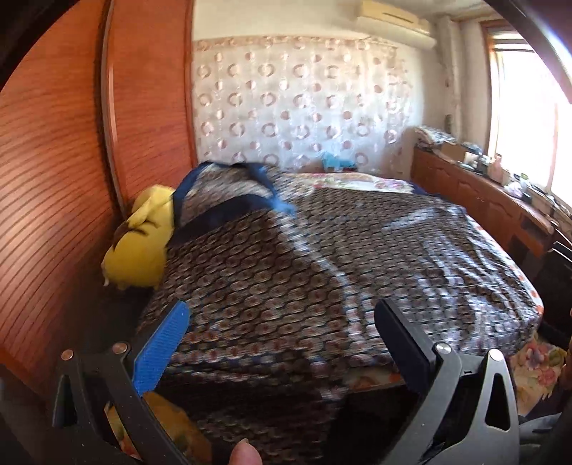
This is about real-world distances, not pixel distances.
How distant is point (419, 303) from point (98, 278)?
0.83 m

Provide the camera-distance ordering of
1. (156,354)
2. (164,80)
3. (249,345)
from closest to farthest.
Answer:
(156,354) < (249,345) < (164,80)

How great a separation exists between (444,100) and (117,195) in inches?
114.27

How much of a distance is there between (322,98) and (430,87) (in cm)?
125.8

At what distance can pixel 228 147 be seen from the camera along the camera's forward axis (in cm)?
204.8

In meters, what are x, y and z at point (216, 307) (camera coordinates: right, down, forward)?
(-0.071, 0.076, 0.234)

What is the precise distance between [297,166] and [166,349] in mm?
2214

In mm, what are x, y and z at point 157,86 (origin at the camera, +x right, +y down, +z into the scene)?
(-549, -695, 704)

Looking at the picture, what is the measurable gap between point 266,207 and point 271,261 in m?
0.09

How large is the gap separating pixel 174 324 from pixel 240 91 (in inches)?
86.84

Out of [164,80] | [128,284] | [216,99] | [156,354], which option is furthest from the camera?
[216,99]

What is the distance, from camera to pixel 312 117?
6.113ft

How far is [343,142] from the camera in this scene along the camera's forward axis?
1.98m

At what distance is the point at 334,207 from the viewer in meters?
0.45

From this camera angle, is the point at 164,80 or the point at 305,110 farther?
the point at 305,110

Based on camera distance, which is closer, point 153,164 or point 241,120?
point 153,164

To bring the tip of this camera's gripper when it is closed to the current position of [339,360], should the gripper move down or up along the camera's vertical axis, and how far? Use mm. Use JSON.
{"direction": "down", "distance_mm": 73}

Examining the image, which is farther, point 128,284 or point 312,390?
point 128,284

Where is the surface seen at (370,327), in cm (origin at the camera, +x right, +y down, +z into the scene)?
(9.5, 9.2, 20.7)

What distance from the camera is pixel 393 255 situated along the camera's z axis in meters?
0.31

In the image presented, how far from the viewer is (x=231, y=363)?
17.7 centimetres

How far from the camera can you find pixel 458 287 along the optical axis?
0.24 m

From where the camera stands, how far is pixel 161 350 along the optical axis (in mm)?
77

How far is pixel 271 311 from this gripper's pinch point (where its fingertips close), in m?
0.10

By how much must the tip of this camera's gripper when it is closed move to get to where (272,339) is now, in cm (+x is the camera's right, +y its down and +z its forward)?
(-0.7, 6.0, 6.6)

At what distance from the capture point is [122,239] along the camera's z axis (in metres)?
0.48

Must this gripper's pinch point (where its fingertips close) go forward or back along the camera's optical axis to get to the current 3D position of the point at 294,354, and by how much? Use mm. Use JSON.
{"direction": "forward", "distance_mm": 49}
